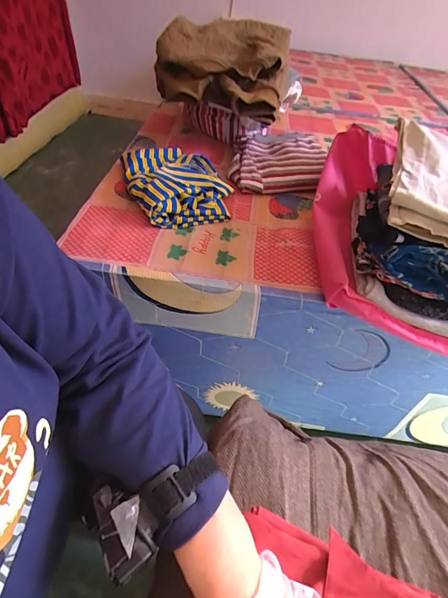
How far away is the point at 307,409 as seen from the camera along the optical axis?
0.762 meters

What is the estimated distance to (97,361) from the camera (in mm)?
316

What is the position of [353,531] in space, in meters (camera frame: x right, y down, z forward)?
(0.144, 0.258, 0.396)

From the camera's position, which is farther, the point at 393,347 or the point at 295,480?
the point at 393,347

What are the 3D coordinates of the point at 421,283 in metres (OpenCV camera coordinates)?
(0.274, -0.021, 0.492)

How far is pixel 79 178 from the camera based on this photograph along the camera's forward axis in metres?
1.690

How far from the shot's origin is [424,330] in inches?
19.94

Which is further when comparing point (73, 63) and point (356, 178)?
point (73, 63)

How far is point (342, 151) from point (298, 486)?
0.616 m

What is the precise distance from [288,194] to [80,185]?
1260mm

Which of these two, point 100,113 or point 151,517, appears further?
point 100,113

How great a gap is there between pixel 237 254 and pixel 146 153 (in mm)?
322

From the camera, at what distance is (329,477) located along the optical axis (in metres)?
0.435

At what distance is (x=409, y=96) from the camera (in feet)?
4.361

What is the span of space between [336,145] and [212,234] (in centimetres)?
32.3

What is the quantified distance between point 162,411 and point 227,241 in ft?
1.221

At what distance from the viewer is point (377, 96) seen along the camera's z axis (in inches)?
49.79

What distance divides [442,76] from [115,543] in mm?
1908

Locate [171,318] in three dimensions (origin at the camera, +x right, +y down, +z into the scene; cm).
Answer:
(-8.8, 3.3, 59.3)

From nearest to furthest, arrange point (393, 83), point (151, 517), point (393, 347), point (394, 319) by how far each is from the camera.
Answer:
1. point (151, 517)
2. point (394, 319)
3. point (393, 347)
4. point (393, 83)

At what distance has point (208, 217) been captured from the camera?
2.149ft

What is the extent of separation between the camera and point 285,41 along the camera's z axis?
792 millimetres

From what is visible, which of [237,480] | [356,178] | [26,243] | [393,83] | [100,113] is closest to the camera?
[26,243]
